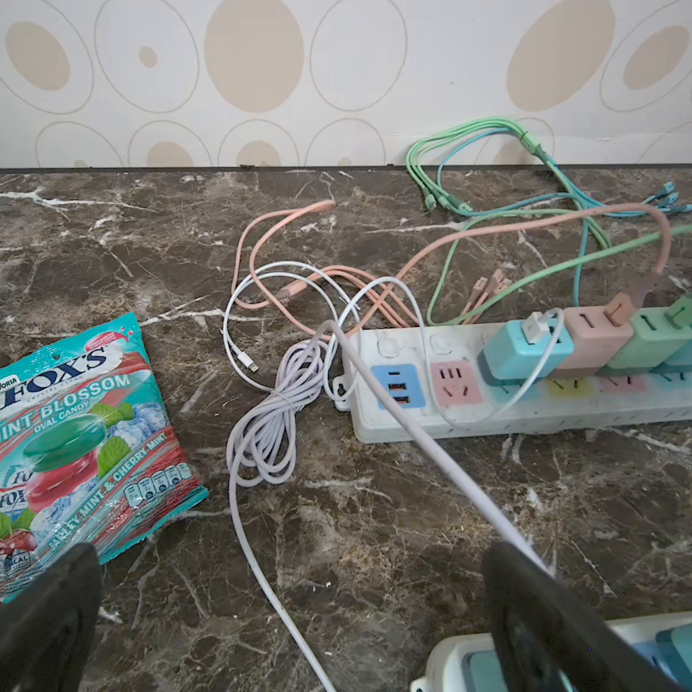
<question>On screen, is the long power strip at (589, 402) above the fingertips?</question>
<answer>yes</answer>
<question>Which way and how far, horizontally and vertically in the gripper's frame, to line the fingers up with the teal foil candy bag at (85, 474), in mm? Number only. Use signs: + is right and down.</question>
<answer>[-126, 87]</answer>
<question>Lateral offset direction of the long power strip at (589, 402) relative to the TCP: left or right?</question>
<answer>right</answer>
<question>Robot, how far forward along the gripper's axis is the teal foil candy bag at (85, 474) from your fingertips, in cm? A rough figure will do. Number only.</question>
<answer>12</answer>
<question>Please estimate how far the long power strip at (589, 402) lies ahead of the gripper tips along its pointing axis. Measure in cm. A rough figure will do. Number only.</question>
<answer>17</answer>
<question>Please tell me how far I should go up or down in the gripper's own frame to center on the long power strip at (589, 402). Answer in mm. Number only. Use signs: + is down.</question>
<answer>70</answer>
